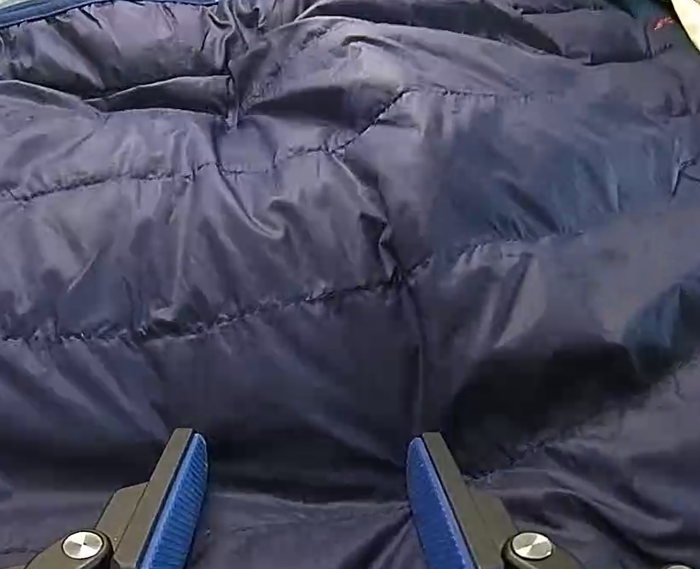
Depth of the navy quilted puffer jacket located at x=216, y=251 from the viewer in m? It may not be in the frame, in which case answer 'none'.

0.131

